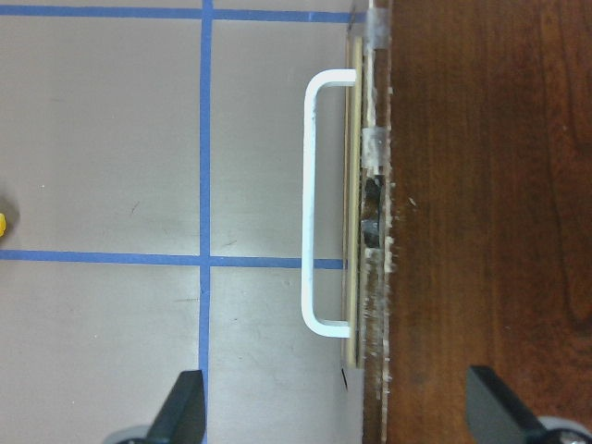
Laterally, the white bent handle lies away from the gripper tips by 0.3 inches to the right.
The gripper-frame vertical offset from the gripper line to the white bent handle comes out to 5.3 inches up.
